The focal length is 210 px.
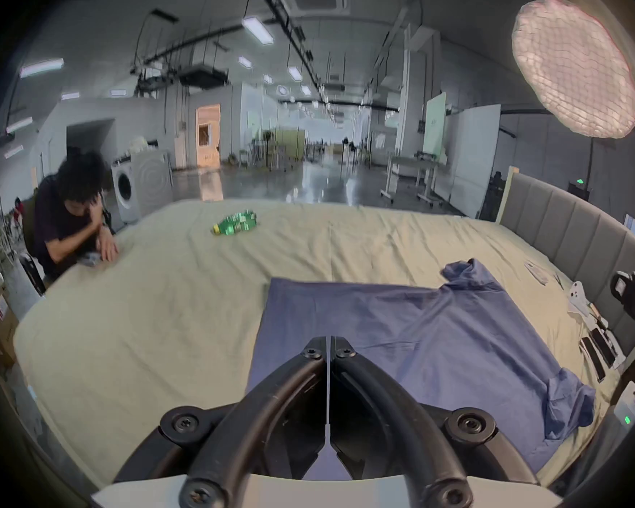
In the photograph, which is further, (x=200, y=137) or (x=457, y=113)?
(x=200, y=137)

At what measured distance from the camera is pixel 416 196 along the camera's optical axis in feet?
11.571

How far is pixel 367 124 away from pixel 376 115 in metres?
0.441

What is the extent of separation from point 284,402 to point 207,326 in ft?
1.066

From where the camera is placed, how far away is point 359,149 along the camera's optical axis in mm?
6238

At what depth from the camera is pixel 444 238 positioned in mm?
697

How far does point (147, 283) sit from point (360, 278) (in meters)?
0.520

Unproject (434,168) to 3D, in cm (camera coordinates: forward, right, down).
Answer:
(308.2, 207.1, -152.9)

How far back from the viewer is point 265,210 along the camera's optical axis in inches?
33.85

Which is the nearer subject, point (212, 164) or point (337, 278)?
point (337, 278)

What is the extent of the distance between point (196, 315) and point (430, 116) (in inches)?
191.75

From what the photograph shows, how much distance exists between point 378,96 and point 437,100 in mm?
3598

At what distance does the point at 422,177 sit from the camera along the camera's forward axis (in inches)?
177.14

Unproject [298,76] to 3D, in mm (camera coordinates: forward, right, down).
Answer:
(5336, -725, -6112)

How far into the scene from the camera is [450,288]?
1.409ft

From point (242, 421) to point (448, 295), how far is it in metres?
0.492

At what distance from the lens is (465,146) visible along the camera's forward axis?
8.092 feet

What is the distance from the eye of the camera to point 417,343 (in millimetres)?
305

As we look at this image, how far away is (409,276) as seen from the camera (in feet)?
1.567

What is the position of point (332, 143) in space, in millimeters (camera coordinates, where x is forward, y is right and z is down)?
(6249, 487, -3707)

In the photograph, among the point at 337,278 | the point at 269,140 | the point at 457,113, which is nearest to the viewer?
the point at 337,278

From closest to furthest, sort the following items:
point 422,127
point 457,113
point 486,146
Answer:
point 486,146, point 457,113, point 422,127

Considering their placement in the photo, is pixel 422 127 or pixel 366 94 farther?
pixel 366 94
